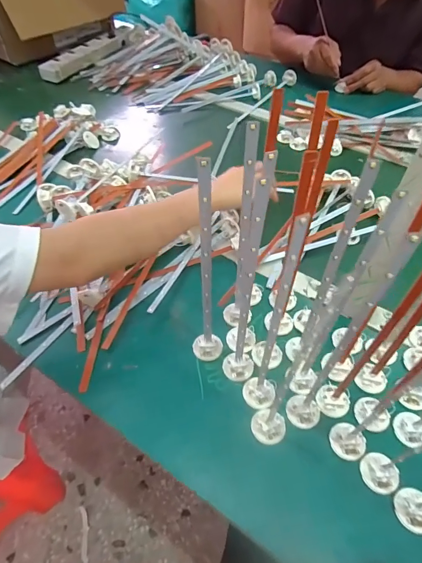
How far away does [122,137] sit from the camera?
82.6 centimetres

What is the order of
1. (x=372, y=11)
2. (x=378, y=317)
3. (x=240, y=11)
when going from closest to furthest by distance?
(x=378, y=317)
(x=372, y=11)
(x=240, y=11)

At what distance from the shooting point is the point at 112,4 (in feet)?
3.378

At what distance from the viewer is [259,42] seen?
1801mm

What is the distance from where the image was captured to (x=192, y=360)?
1.549 feet

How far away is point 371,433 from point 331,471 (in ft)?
0.244

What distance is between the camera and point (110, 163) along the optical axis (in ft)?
2.177

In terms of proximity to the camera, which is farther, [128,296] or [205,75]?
[205,75]

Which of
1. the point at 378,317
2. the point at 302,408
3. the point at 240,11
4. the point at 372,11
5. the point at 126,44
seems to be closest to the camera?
the point at 302,408

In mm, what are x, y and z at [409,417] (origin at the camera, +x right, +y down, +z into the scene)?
(227, 156, 408)

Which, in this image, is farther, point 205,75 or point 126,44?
point 126,44

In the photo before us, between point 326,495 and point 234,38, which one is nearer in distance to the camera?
point 326,495

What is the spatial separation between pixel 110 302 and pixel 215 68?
757mm

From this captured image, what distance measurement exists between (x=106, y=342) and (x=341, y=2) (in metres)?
1.073

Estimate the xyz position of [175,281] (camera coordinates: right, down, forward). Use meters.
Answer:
(-0.054, 0.000, 0.536)

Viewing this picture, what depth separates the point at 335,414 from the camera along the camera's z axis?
424 millimetres

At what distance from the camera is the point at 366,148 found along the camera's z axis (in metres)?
0.772

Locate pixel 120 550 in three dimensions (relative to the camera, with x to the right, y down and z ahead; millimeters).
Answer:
(-232, 692, 918)

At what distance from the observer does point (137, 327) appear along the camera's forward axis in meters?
0.497

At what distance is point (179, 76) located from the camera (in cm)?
98.9

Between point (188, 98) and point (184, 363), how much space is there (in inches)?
28.07

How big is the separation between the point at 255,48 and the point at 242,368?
1902 mm

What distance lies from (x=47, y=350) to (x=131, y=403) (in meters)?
0.142
